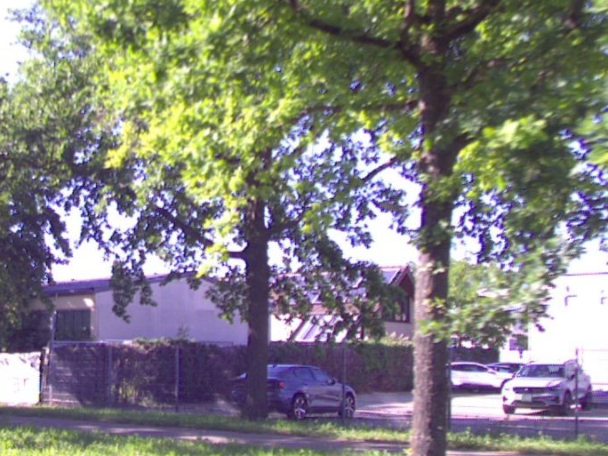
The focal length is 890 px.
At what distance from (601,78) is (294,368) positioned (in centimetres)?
1749

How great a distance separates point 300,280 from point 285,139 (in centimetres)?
1071

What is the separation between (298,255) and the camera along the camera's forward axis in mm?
20371

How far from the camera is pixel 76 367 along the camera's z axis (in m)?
28.2

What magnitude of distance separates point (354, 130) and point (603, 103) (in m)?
4.51

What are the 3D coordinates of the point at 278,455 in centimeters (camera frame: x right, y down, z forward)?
(-31, 294, 1187)

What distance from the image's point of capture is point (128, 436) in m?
14.3

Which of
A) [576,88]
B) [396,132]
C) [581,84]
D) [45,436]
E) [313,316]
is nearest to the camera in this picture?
[576,88]

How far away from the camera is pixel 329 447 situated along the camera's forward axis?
13612 millimetres

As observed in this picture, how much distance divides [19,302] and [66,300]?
4.81m

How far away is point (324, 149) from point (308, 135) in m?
1.30

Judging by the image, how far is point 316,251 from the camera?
1898cm

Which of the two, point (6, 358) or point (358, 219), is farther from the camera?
point (6, 358)

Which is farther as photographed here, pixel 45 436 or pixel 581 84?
pixel 45 436

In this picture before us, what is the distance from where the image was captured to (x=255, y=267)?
19443mm

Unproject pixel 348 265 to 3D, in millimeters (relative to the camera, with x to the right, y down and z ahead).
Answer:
(893, 796, 19967)

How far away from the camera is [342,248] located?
19.8 metres

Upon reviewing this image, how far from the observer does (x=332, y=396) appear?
21591mm

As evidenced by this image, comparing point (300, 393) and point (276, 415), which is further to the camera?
point (300, 393)

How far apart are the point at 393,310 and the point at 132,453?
9.76 m

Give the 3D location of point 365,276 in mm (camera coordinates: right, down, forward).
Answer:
(1258, 1016, 19856)

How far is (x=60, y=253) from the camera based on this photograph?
2634cm

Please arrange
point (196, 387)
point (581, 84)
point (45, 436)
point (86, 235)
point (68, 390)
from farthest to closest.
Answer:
1. point (196, 387)
2. point (68, 390)
3. point (86, 235)
4. point (45, 436)
5. point (581, 84)
